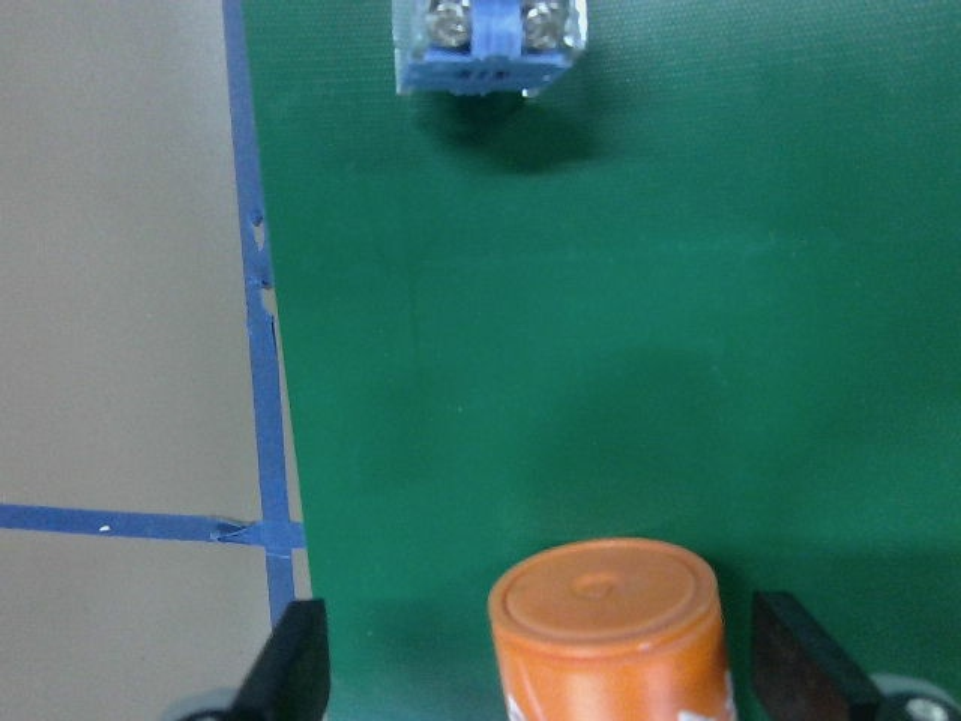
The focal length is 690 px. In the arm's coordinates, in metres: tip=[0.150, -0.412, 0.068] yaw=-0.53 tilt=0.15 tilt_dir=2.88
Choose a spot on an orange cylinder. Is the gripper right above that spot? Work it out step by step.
Orange cylinder: pixel (608, 603)
Where the gripper would land: (536, 616)
Gap right in the image ~ 0.015 m
Gap up in the image ~ 0.011 m
Image right, in the arm's axes = (cos(yaw), sin(yaw)) = (cos(-0.53), sin(-0.53)) = (0.863, -0.506)
Image up, in the arm's axes = (-sin(yaw), cos(yaw)) = (0.506, 0.863)
Move = gap right * image right + gap up * image up = 0.015 * (0.863, -0.506) + 0.011 * (0.506, 0.863) = (0.019, 0.002) m
Goal = tip + move = (0.150, -0.412) + (0.019, 0.002) = (0.169, -0.410) m
Length of the move = sqrt(0.019**2 + 0.002**2) = 0.019 m
Lined up (within 0.02 m)? 0.019 < 0.02, so yes
